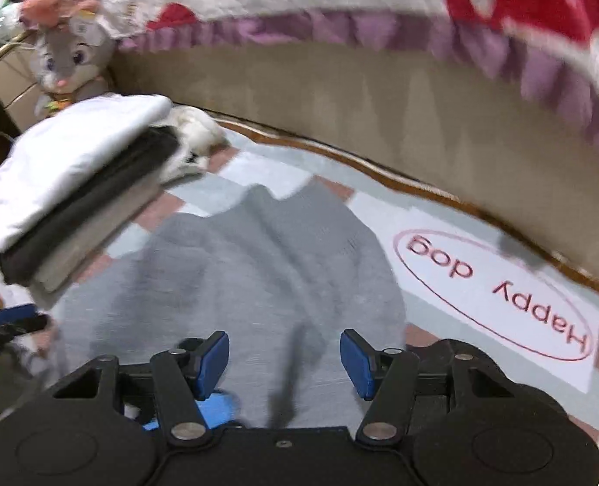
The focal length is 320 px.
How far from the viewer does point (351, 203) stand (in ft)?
1.282

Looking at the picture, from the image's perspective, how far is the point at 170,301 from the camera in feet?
1.060

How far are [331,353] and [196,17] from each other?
494 mm

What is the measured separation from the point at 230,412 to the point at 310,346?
8.9cm

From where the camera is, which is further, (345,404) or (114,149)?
(114,149)

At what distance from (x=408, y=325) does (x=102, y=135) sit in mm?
438

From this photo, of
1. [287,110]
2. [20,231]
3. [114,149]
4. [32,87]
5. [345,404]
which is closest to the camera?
[345,404]

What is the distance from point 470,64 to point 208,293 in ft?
1.159

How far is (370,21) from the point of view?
27.1 cm

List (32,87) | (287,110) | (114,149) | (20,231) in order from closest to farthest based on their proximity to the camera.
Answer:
(20,231), (114,149), (287,110), (32,87)

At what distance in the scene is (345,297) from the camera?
1.005 feet

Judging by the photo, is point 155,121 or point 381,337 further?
point 155,121

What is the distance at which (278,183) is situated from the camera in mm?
430

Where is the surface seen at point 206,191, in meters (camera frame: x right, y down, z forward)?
(-0.131, -0.075, 0.444)

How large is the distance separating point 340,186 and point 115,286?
30.4 cm

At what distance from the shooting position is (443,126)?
0.320 meters

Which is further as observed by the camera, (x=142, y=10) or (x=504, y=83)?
(x=142, y=10)

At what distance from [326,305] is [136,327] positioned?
8.01 inches

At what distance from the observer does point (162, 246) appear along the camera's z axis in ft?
1.201

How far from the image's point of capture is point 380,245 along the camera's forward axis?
1.133 ft

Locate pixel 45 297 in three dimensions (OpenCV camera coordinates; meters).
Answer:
(-0.379, 0.074, 0.369)

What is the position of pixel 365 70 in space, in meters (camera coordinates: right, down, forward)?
(0.079, -0.201, 0.333)

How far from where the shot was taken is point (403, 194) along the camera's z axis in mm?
389
